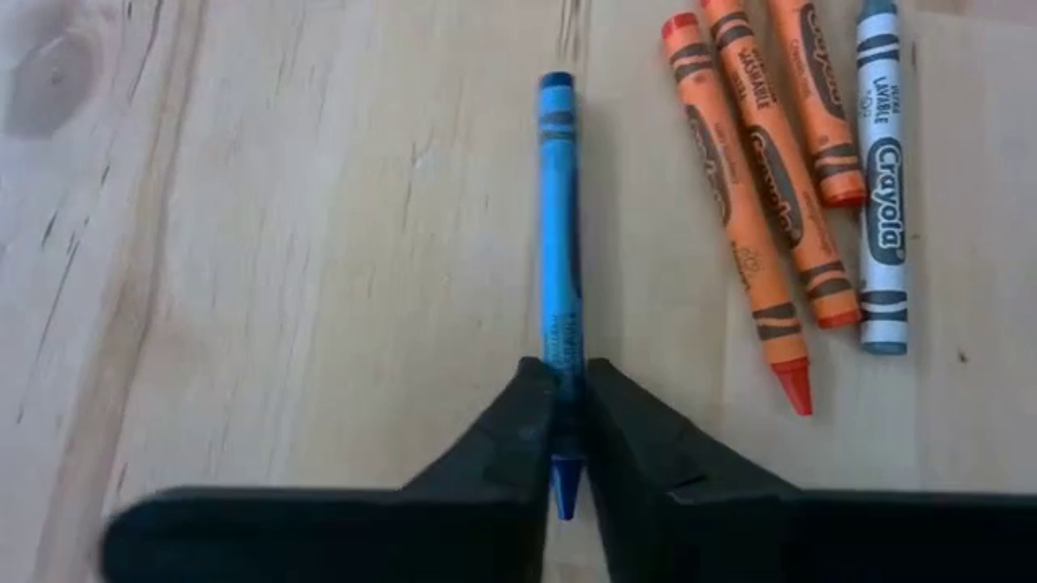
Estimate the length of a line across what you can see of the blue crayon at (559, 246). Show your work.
Actual span ≈ 9.0 cm
Opposite edges: (555, 71), (567, 518)
Span in the image = √((567 − 555)² + (518 − 71)²) = 447 px
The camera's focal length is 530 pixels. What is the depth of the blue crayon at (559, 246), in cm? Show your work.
Depth = focal length × actual span / span in the image = 530 × 9.0 / 447 = 10.7 cm
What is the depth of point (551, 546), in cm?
10.5
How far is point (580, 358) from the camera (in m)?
0.100
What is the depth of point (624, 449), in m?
0.072
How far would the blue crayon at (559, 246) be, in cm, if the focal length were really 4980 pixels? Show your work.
Depth = focal length × actual span / span in the image = 4980 × 9.0 / 447 = 100.3 cm
